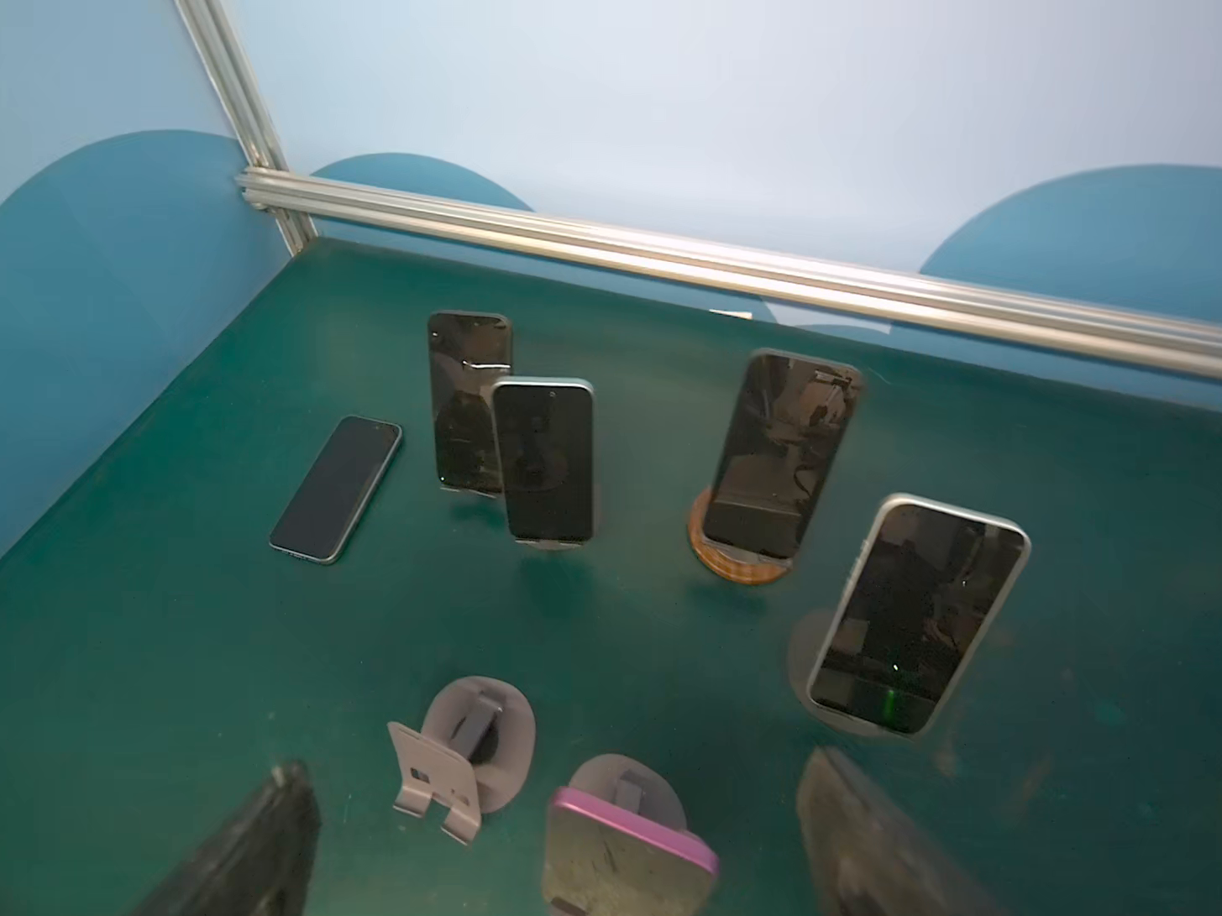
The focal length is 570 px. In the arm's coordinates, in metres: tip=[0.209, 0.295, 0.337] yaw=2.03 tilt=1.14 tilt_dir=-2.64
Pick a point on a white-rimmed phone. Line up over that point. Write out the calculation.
White-rimmed phone: at (944, 557)
Spot straight below the gripper: (589, 889)
Offset right in the image ≈ 0.200 m
Offset up in the image ≈ 0.132 m
Image right, in the arm's axes = (cos(yaw), sin(yaw)) = (cos(2.03), sin(2.03)) = (-0.443, 0.896)
Image up, in the arm's axes = (-sin(yaw), cos(yaw)) = (-0.896, -0.443)
Move = offset right × image right + offset up × image up = 0.200 × (-0.443, 0.896) + 0.132 × (-0.896, -0.443) = (-0.207, 0.121) m
Goal = tip + move = (0.209, 0.295) + (-0.207, 0.121) = (0.002, 0.416) m
Distance to move = √((-0.207)² + 0.121²) = 0.240 m
Lined up before the move (within 0.02 m)? 0.240 ≥ 0.02, so no
